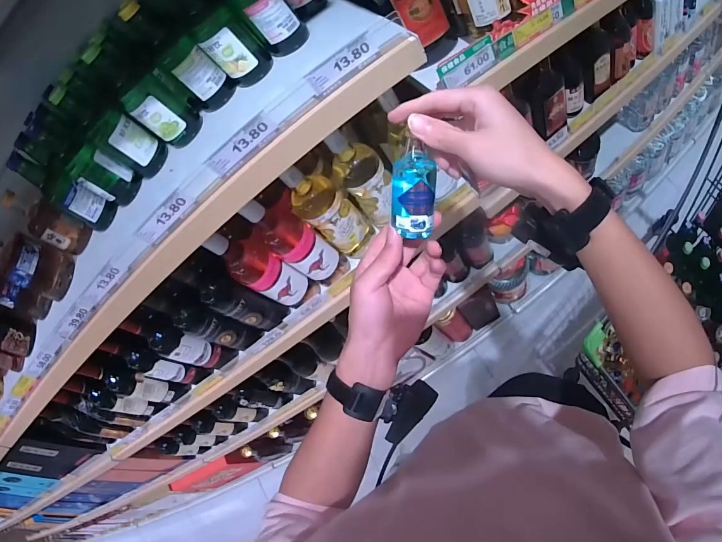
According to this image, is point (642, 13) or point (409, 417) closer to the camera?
point (409, 417)

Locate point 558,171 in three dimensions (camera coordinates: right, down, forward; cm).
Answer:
(15.3, -7.5, 26.8)

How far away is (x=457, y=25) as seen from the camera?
1.697ft

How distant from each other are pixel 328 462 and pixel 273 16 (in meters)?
0.56

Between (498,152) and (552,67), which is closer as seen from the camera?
(498,152)

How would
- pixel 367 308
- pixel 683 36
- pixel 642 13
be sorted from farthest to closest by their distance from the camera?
1. pixel 683 36
2. pixel 642 13
3. pixel 367 308

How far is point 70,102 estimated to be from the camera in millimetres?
425

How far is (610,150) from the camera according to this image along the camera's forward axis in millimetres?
1032

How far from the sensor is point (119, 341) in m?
0.64

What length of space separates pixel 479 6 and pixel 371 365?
48.7 centimetres

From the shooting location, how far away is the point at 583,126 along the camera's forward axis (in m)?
0.74

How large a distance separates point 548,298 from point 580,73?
954 mm

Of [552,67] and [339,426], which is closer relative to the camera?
[339,426]

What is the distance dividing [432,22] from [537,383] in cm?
57.1

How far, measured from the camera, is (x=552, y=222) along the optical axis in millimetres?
296

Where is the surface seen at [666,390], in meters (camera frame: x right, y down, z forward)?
(0.262, 0.104, 0.248)

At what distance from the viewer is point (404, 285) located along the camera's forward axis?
0.40 m

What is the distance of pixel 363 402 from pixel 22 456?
1.20 meters

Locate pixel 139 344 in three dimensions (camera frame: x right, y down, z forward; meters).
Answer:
(-0.434, 0.150, 0.675)

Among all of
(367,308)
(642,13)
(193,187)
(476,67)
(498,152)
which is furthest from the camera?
(642,13)

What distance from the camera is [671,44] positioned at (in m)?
0.66

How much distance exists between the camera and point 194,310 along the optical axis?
0.66 meters

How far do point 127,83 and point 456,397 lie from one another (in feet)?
5.11
